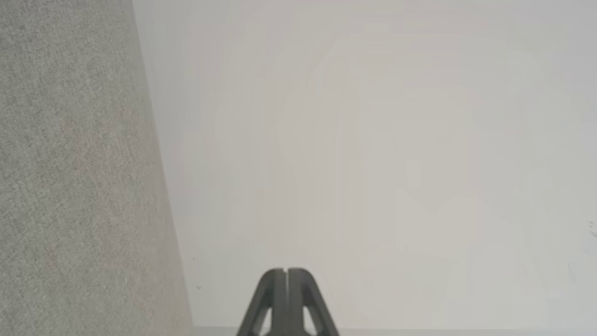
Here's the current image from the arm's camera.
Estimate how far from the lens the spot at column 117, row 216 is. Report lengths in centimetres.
About 29.9 cm.
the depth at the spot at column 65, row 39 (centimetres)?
About 25.5 cm.
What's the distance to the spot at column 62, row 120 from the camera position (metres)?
About 0.241 m.
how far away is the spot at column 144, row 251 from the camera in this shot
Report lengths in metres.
About 0.349 m.
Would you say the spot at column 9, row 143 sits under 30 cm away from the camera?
Yes.
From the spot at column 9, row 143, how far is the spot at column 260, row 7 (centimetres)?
About 39.9 cm.
